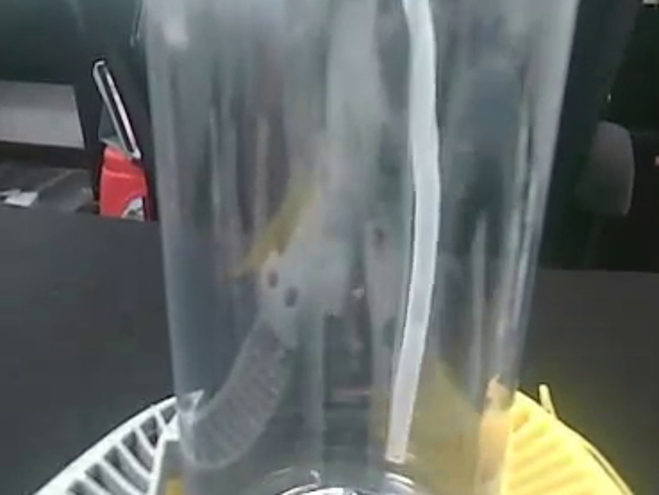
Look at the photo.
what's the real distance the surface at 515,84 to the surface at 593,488 Straight line: 5.2 cm.
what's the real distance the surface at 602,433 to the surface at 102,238 Straight line: 31.4 cm.
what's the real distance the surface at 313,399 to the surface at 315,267 Straight line: 1.6 cm.
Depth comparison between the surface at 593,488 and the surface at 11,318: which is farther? The surface at 11,318 sits farther back.
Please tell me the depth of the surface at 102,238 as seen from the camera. Its depth is about 50.2 cm.
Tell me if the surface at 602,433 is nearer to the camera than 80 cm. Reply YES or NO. YES
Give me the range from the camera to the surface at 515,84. About 7.7 cm from the camera.
